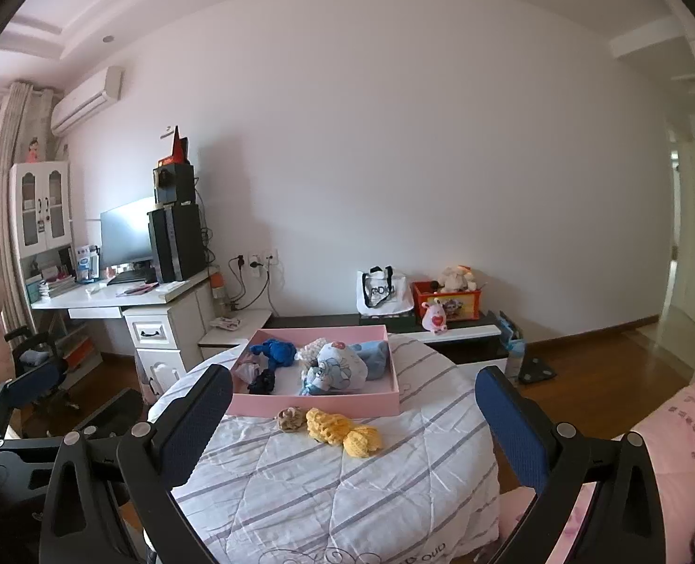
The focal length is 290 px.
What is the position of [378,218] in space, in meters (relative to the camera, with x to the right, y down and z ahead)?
(0.170, -0.354, 1.582)

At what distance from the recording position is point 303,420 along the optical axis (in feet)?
1.301

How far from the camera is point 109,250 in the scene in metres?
1.507

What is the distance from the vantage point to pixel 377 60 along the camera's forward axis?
4.366ft

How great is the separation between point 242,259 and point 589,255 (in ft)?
7.953

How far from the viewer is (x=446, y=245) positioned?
161.2 cm

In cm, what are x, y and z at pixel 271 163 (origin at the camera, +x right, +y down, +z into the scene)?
(-43.1, -67.5, 150.9)

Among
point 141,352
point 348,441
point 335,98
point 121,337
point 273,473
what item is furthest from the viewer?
point 121,337

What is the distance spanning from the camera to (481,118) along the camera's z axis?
1.398 meters

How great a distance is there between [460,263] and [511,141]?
2.813 feet

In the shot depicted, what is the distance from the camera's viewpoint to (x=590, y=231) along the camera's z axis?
5.035ft

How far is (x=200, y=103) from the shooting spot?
55.38 inches

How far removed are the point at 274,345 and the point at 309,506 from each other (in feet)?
1.146

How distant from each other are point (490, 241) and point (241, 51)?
6.548 ft

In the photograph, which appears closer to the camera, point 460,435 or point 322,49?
point 460,435

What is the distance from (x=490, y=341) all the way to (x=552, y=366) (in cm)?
72.8

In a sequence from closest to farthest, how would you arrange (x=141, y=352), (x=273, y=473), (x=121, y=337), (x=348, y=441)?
(x=273, y=473)
(x=348, y=441)
(x=141, y=352)
(x=121, y=337)

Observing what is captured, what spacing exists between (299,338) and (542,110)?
201.3 cm

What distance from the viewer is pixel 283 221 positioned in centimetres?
159.2

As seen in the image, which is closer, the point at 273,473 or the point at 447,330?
the point at 273,473

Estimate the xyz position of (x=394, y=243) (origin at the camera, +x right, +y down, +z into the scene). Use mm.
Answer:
(266, -219, 1614)

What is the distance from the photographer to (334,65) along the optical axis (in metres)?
1.347

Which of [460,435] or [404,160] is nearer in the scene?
[460,435]
